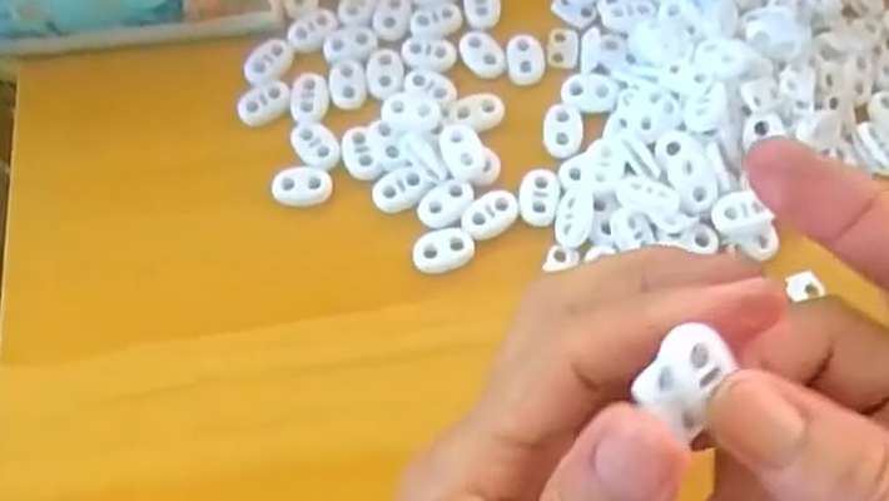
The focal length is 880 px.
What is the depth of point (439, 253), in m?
0.324
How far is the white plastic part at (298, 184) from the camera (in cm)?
33.8
